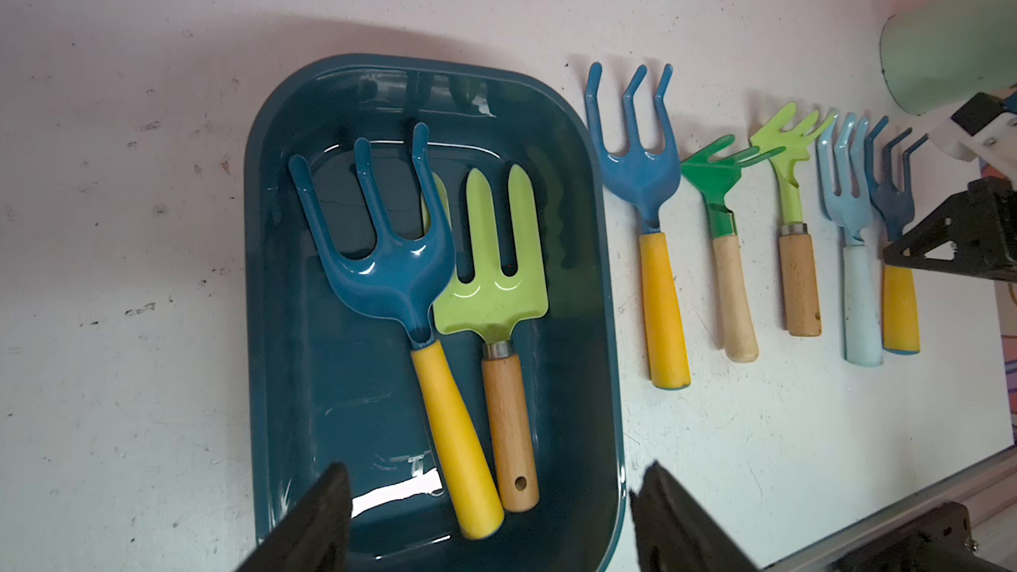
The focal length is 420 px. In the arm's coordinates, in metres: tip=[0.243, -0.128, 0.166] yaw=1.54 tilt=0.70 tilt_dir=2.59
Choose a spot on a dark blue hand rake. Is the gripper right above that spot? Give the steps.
Dark blue hand rake: at (383, 270)
Going straight down, the gripper lands at: (383, 379)
Error right in the picture ≈ -0.004 m
Error up in the picture ≈ 0.056 m
Picture right, in the arm's axes = (cos(yaw), sin(yaw)) = (cos(1.54), sin(1.54)) = (0.031, 1.000)
Picture up, in the arm's axes = (-sin(yaw), cos(yaw)) = (-1.000, 0.031)
Move = error right × picture right + error up × picture up = -0.004 × (0.031, 1.000) + 0.056 × (-1.000, 0.031) = (-0.056, -0.002) m
Goal = tip + move = (0.243, -0.128) + (-0.056, -0.002) = (0.187, -0.130) m
Length of the move = √((-0.056)² + (-0.002)²) = 0.056 m
Lined up (within 0.02 m)? 0.056 ≥ 0.02, so no
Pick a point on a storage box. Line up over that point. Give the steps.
Storage box: at (336, 401)
Going straight down, the gripper lands at: (383, 379)
Error right in the picture ≈ -0.024 m
Error up in the picture ≈ -0.010 m
Picture right, in the arm's axes = (cos(yaw), sin(yaw)) = (cos(1.54), sin(1.54)) = (0.031, 1.000)
Picture up, in the arm's axes = (-sin(yaw), cos(yaw)) = (-1.000, 0.031)
Move = error right × picture right + error up × picture up = -0.024 × (0.031, 1.000) + (-0.010) × (-1.000, 0.031) = (0.009, -0.024) m
Goal = tip + move = (0.243, -0.128) + (0.009, -0.024) = (0.252, -0.152) m
Length of the move = √(0.009² + (-0.024)²) = 0.026 m
Lined up to begin with (within 0.02 m)? 0.026 ≥ 0.02, so no
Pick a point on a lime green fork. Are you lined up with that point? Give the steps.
Lime green fork: at (497, 282)
Going straight down, the gripper lands at: (383, 379)
Error right in the picture ≈ 0.063 m
Error up in the picture ≈ 0.050 m
Picture right, in the arm's axes = (cos(yaw), sin(yaw)) = (cos(1.54), sin(1.54)) = (0.031, 1.000)
Picture up, in the arm's axes = (-sin(yaw), cos(yaw)) = (-1.000, 0.031)
Move = error right × picture right + error up × picture up = 0.063 × (0.031, 1.000) + 0.050 × (-1.000, 0.031) = (-0.048, 0.065) m
Goal = tip + move = (0.243, -0.128) + (-0.048, 0.065) = (0.195, -0.063) m
Length of the move = √((-0.048)² + 0.065²) = 0.081 m
Lined up (within 0.02 m)? 0.081 ≥ 0.02, so no
